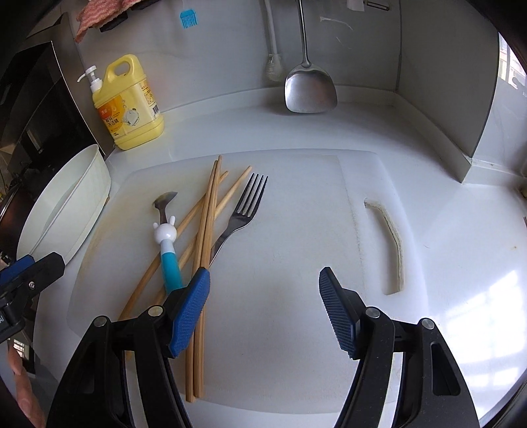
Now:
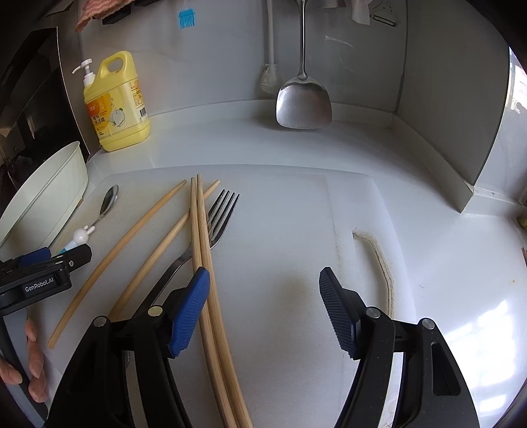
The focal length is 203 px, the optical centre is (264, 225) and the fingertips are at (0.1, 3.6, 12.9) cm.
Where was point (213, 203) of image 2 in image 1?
[246, 186]
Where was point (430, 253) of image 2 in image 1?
[433, 219]
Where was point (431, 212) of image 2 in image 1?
[434, 184]
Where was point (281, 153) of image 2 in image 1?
[294, 137]
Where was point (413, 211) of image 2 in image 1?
[416, 183]
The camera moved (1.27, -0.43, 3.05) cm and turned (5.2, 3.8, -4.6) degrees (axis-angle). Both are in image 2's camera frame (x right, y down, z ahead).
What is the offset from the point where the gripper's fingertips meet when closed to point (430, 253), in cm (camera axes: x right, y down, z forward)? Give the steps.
Same point in image 1: (433, 219)
Lens distortion: too large to triangulate
Depth ≈ 14.9 cm
Right of the camera ≈ 16.3 cm
Down from the camera ≈ 2.8 cm
From the fingertips = (right, down, depth) − fingertips = (16.3, 2.8, 14.9) − (0.1, 3.6, 12.9) = (16.2, -0.8, 2.0) cm
Would the fingertips close on that exact spot? no
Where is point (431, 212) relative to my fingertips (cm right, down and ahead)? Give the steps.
Same point in image 1: (434, 184)
Lens distortion: too large to triangulate
Depth ≈ 18.5 cm
Right of the camera ≈ 20.3 cm
Down from the camera ≈ -1.5 cm
From the fingertips = (right, down, depth) − fingertips = (20.3, -1.5, 18.5) − (0.1, 3.6, 12.9) = (20.2, -5.1, 5.6) cm
Would the fingertips close on that exact spot? no
